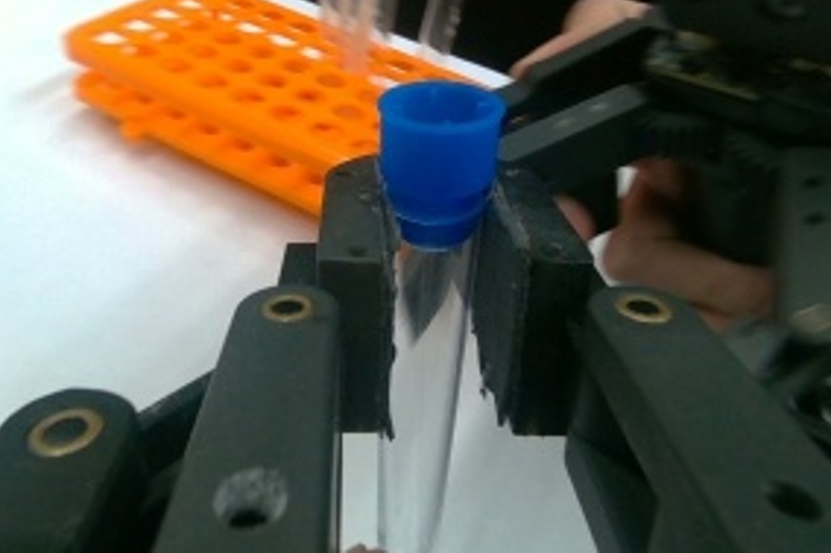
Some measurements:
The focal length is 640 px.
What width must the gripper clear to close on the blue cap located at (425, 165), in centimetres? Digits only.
1.7
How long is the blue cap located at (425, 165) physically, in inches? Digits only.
1.0
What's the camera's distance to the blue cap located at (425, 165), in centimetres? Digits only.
9.2
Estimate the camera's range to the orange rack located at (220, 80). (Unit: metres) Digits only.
0.324
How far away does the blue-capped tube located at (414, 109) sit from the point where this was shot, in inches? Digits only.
4.0
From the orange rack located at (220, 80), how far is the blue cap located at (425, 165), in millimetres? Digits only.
252
